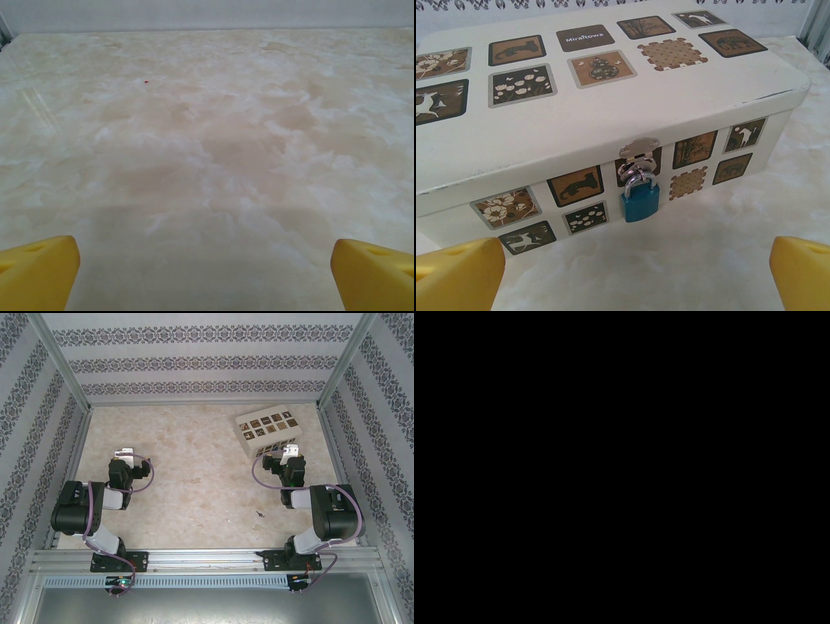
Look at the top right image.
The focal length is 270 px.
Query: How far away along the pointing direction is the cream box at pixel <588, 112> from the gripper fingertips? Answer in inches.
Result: 3
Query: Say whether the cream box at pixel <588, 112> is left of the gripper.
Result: yes
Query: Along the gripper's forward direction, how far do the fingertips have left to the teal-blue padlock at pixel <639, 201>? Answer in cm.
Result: 7
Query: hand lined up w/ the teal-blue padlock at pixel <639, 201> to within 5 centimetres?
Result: yes
